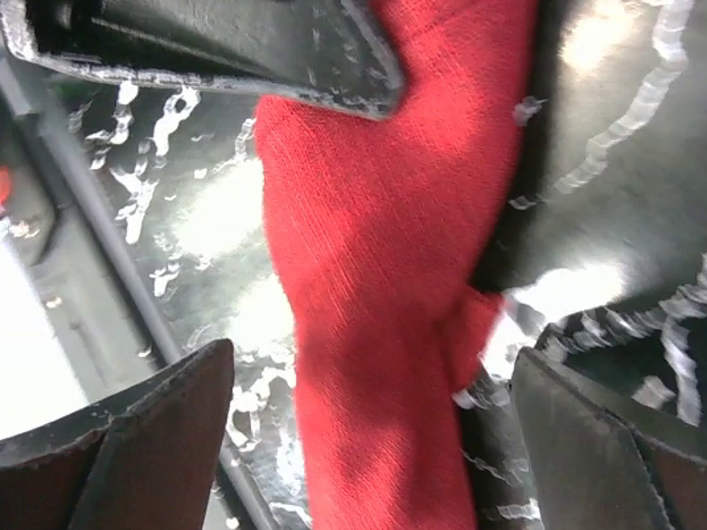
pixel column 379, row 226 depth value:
13 centimetres
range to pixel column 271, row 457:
25 centimetres
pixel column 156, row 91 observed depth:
25 centimetres
